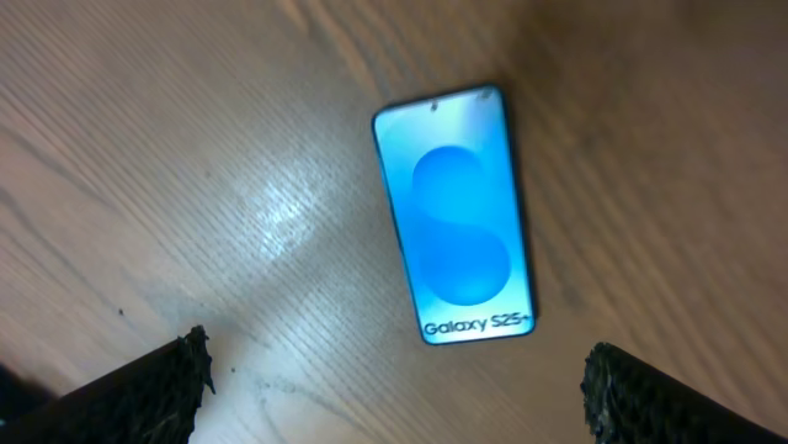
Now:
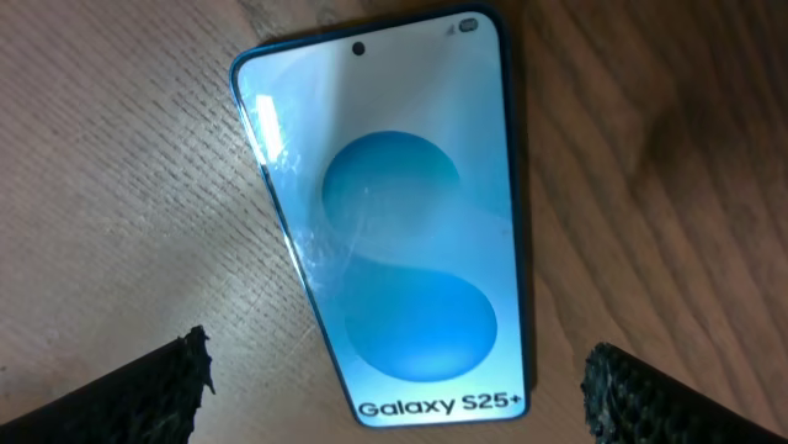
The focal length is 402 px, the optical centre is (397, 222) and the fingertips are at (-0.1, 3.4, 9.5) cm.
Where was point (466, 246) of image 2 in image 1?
[488, 210]
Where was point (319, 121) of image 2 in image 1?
[412, 143]
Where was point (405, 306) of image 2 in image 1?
[455, 250]
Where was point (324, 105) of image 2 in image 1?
[415, 135]
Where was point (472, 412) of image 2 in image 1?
[497, 329]
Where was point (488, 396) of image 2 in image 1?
[507, 316]
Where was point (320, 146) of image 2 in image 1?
[412, 155]
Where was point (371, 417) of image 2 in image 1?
[432, 335]
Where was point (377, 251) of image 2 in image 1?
[438, 213]
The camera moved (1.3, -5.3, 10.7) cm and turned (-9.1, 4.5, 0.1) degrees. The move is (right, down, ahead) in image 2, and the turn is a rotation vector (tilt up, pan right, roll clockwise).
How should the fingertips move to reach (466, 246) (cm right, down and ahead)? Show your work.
Match in image 1: (488, 210)
Lens distortion: small
Corrected for the turn = (488, 210) rotated by (9.1, -4.5, -0.1) degrees = (456, 146)
Shift in y = 146 - 246 = -100 px
Pixels from centre = 146 - 222 = -76 px
Depth = (focal length × move down - pixels from centre × move ahead) / shift = (402 × (-5.3) - (-76) × 10.7) / (-100) = (-2130.6 - (-813.2)) / (-100) = -1317.4 / (-100) = 13.2 cm
Right of the camera = (x - centre x) × depth / focal length = (466 - 397) × 13.2 / 402 = 2.3 cm
Down from the camera = (y - centre y) × depth / focal length = (246 - 222) × 13.2 / 402 = 0.8 cm
Offset = (right, down, depth) - fingertips = (2.3, 0.8, 13.2) - (-0.1, 3.4, 9.5) = (2.4, -2.6, 3.7) cm
Between the fingers? no
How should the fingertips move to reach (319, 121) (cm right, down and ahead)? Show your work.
Match in image 1: (412, 143)
Lens distortion: small
Corrected for the turn = (412, 143) rotated by (9.1, -4.5, -0.1) degrees = (380, 74)
Shift in x = 380 - 319 = 61 px
Pixels from centre = 380 - 397 = -17 px
Depth = (focal length × move right - pixels from centre × move ahead) / shift = (402 × 1.3 - (-17) × 10.7) / 61 = (522.6 - (-181.9)) / 61 = 704.5 / 61 = 11.5 cm
Right of the camera = (x - centre x) × depth / focal length = (319 - 397) × 11.5 / 402 = -2.2 cm
Down from the camera = (y - centre y) × depth / focal length = (121 - 222) × 11.5 / 402 = -2.9 cm
Offset = (right, down, depth) - fingertips = (-2.2, -2.9, 11.5) - (-0.1, 3.4, 9.5) = (-2.1, -6.3, 2.0) cm
Between the fingers? no
